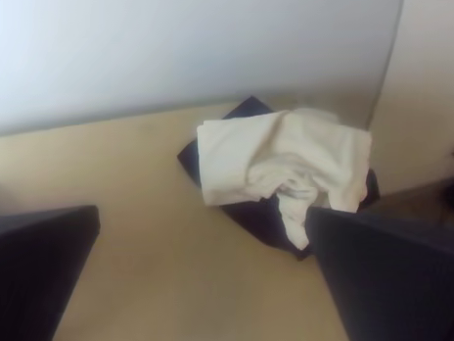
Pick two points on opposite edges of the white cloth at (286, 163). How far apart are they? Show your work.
Physical size ≈ 18.6 cm
Opposite edges: (281, 112), (294, 245)
Size in pixels = √((294 − 281)² + (245 − 112)²) = 134 px
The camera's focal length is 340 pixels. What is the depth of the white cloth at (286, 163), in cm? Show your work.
Distance = focal length × physical size / size in pixels = 340 × 18.6 / 134 = 47.2 cm
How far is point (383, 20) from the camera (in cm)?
69.3
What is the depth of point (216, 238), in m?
0.462
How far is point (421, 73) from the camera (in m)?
0.811
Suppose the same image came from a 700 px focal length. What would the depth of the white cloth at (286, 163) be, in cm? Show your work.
Distance = focal length × physical size / size in pixels = 700 × 18.6 / 134 = 97.2 cm
